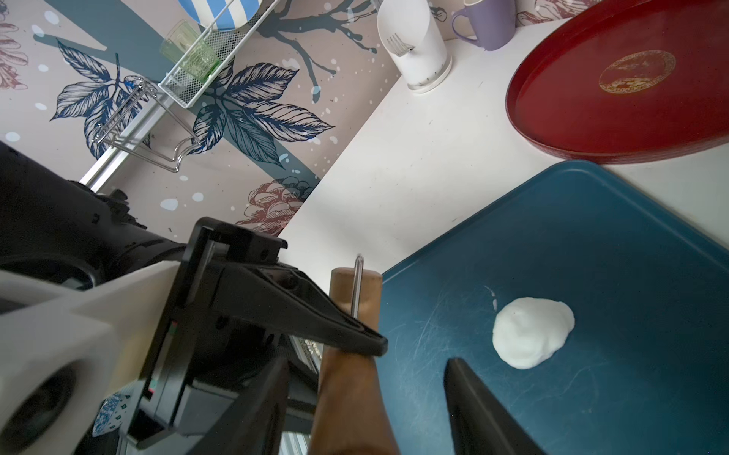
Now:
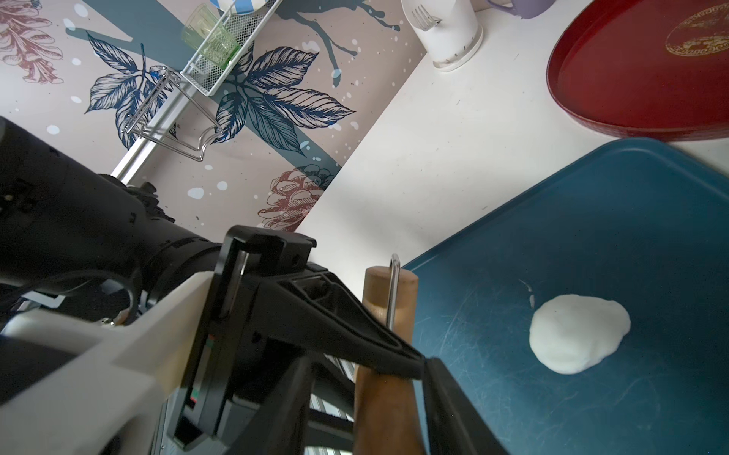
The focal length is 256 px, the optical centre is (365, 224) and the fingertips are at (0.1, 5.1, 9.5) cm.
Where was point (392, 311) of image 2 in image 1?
[356, 303]
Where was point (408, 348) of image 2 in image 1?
[370, 331]
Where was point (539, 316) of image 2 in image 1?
[500, 317]
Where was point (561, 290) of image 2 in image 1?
[518, 293]
